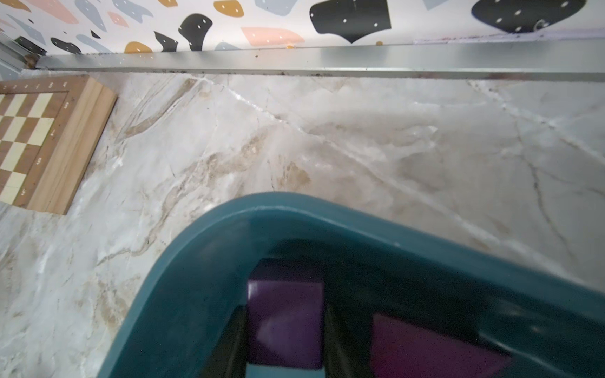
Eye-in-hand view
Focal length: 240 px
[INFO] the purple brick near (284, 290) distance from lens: 88 mm
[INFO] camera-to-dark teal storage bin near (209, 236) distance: 83 mm
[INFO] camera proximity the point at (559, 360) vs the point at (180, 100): the point at (559, 360)
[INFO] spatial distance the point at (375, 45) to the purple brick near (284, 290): 184 mm
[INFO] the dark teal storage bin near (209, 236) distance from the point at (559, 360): 132 mm
